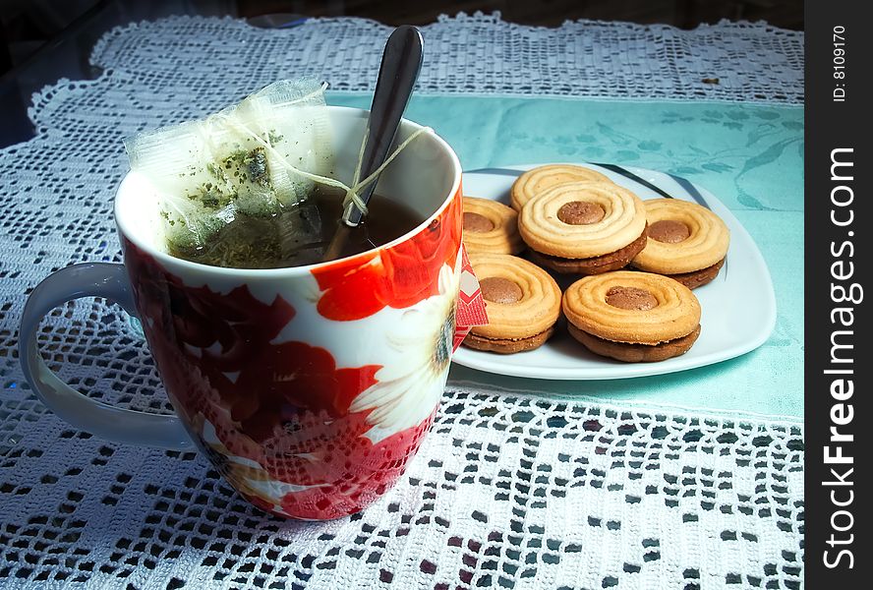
the white square plate at (718, 299)-pixel (250, 440) closer to camera	pixel (250, 440)
the floral ceramic mug at (283, 343)-the metal spoon at (383, 117) closer to camera	the floral ceramic mug
pixel (399, 256)-pixel (535, 430) closer to camera	pixel (399, 256)
